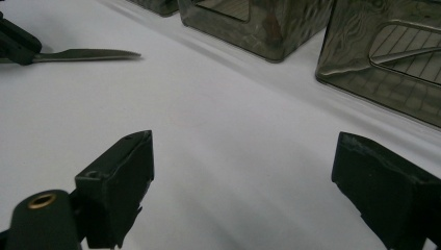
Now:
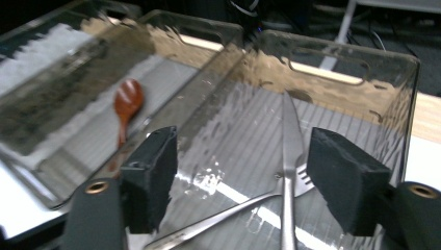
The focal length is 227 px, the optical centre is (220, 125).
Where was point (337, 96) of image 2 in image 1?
out of view
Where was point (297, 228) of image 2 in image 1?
out of view
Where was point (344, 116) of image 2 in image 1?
out of view
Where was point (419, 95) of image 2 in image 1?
out of view
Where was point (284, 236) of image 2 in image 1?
out of view
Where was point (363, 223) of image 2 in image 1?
on the gripper
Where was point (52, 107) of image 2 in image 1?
out of view
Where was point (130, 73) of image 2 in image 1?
out of view
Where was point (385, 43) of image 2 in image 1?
out of view
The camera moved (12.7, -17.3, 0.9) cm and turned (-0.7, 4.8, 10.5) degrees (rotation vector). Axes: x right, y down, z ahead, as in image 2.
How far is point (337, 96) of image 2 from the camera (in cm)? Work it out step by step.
Match in image 1: out of view, so can't triangulate
Depth ≈ 26.6 cm
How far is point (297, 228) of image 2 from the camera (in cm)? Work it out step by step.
Match in image 1: out of view, so can't triangulate
Depth ≈ 19.5 cm
